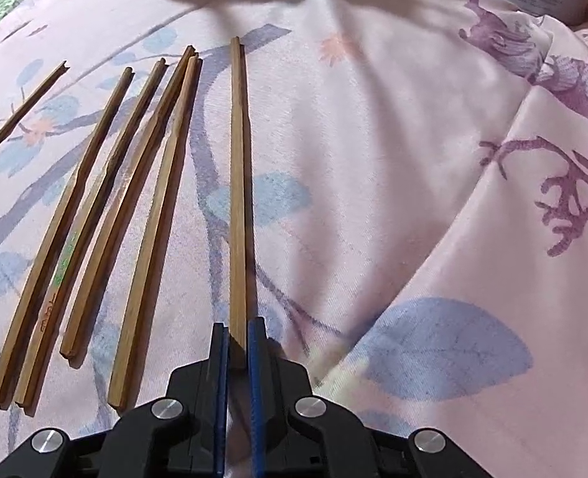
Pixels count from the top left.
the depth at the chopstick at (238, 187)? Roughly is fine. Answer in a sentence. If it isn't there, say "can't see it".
Looking through the camera, the chopstick at (238, 187) is about 16 cm away.

